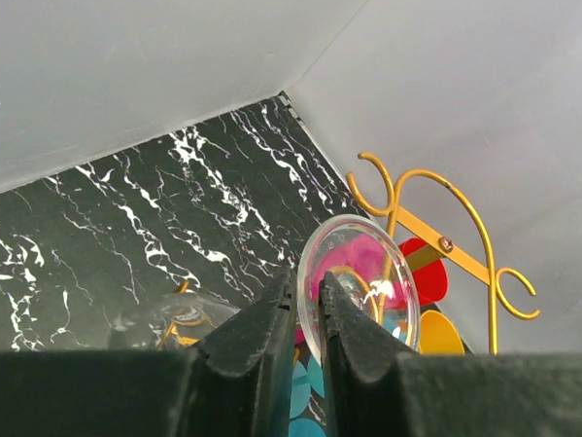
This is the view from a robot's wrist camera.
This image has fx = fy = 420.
The distance between the camera and pixel x=355, y=27 comes out to sixty-nine centimetres.
The depth of pixel x=330, y=60 is seventy-four centimetres.
The estimated depth of pixel x=479, y=90 from the camera is sixty-one centimetres.
Between pixel x=266, y=435 and pixel x=274, y=136, the nearer to the camera turns out to be pixel x=266, y=435.
Along the camera's viewing axis, pixel x=549, y=327 is seventy centimetres out.
